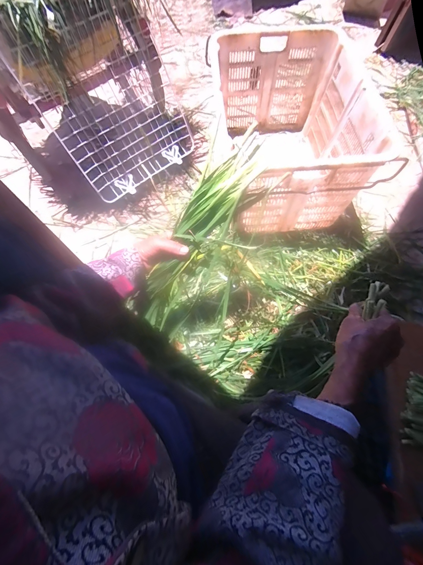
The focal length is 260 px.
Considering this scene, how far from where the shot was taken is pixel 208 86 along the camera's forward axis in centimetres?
137.9

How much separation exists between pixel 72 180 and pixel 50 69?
0.450 meters

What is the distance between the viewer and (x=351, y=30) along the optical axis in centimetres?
173.5

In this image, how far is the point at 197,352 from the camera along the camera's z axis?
60.6 centimetres

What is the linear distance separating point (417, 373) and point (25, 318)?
0.685m

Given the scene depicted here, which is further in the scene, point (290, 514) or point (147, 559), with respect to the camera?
point (290, 514)

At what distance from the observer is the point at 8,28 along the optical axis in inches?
25.73

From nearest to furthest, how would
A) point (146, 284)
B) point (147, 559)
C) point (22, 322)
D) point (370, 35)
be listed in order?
1. point (147, 559)
2. point (22, 322)
3. point (146, 284)
4. point (370, 35)

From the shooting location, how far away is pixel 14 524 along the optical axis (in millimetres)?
130

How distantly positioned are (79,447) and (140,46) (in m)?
1.155

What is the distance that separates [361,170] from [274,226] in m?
0.329

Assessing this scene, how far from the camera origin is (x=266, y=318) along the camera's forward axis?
2.144 ft

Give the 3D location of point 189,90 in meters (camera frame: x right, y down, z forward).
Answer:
(-0.123, -1.052, 1.409)

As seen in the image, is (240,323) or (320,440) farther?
(240,323)

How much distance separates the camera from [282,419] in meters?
0.310

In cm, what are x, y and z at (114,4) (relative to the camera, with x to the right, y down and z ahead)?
(-28.5, -81.4, 75.5)

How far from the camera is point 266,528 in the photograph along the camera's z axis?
0.232 meters

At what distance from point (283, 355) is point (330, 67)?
1.112 metres

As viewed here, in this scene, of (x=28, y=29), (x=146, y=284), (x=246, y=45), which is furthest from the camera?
(x=246, y=45)

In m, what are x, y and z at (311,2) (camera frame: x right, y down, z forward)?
(0.725, -2.017, 1.860)

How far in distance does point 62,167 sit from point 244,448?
1333mm

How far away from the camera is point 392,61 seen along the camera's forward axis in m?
1.550

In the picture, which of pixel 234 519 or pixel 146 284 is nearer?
pixel 234 519
